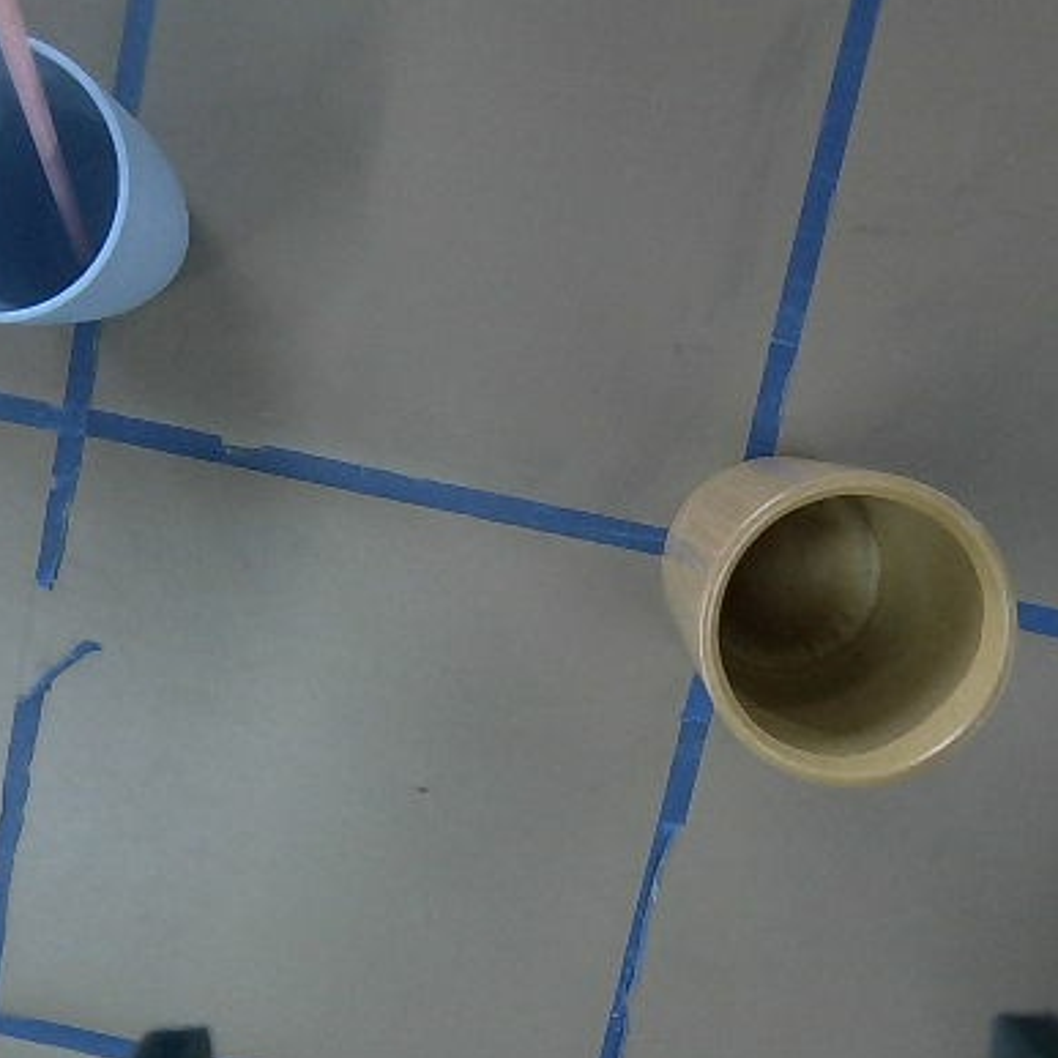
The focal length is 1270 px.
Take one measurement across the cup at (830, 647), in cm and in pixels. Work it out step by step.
Actual size: about 8.0 cm
Opposite edges: (808, 777), (861, 472)
Apparent size = sqrt((861 - 808)^2 + (777 - 472)^2) = 310 px
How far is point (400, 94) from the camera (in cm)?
43.6
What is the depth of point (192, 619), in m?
0.47
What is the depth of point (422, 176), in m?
0.44
